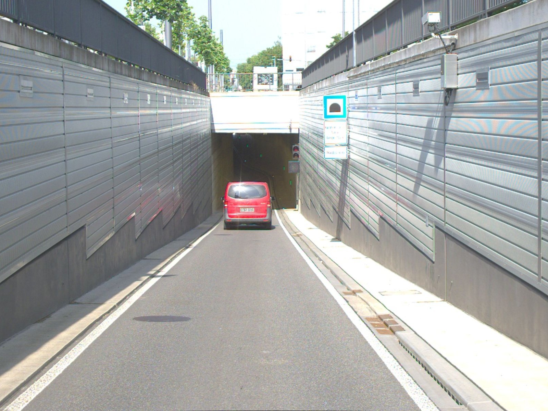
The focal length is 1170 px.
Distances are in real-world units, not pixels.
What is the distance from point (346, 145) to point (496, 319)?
17.3 meters

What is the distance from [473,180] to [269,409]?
6174mm

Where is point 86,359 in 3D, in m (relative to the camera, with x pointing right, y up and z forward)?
(-1.69, -1.38, 10.58)

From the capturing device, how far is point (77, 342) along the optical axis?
11473 mm

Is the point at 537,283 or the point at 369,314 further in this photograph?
the point at 369,314

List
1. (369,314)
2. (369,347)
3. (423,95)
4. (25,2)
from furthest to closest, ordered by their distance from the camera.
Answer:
(423,95) → (369,314) → (25,2) → (369,347)

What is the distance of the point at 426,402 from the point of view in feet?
27.8

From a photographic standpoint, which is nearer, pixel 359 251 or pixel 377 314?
pixel 377 314

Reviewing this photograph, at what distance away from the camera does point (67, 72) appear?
570 inches

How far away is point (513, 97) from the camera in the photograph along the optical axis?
11402 mm

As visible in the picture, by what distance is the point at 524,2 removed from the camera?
11.9 meters

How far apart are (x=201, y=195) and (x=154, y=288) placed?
26.5 meters

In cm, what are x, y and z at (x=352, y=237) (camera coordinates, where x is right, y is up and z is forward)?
(221, -90, 3298)

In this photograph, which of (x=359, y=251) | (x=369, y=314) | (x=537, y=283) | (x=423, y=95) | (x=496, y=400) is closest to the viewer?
(x=496, y=400)

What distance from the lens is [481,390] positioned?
8.73m

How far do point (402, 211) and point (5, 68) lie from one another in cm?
1103

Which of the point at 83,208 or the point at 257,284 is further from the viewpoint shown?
the point at 257,284

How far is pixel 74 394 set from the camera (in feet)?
29.0

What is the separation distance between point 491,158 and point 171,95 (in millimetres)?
19338

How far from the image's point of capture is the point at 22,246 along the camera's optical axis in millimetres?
11651

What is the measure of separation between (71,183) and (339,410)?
23.7 feet

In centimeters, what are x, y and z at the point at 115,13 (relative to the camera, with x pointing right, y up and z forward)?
(-287, 347, 2131)

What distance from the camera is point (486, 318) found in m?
13.2
